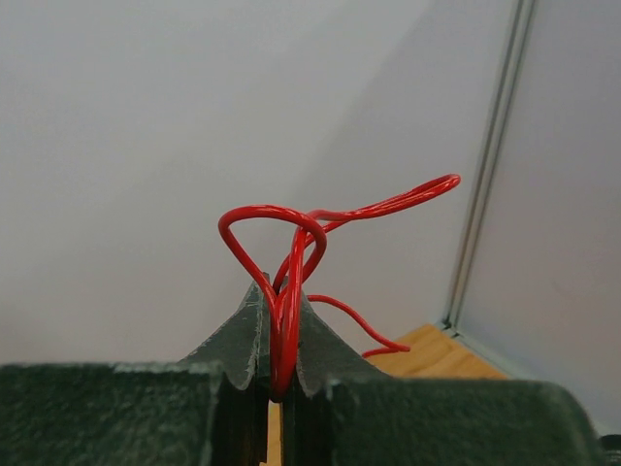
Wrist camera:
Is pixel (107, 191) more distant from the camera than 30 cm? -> Yes.
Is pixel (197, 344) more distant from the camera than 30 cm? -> Yes.
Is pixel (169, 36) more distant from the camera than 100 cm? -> No.
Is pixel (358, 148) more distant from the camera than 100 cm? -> No.
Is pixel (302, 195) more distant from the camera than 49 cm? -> Yes.
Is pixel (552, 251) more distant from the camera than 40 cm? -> Yes.
